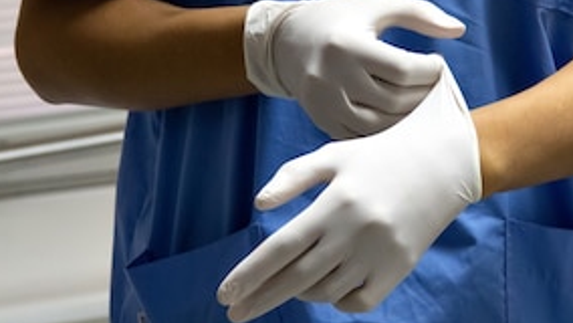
Input: In the actual world, the spot at pixel column 293, row 75 is how far from the white latex glove at column 362, row 212 in m? Leave out the unit.
Output: 0.14
Input: Find the distance between the white latex glove at column 362, row 212 and the camera. Report lengths in m. Leave out the unit.
Output: 1.85
Input: Is the spot at pixel column 160, row 196 less than 4.1 m from the camera? Answer yes or no.
Output: yes
Input: What's the depth of the spot at pixel column 293, row 75 in this frame in m? Leave out the unit.
Output: 1.96
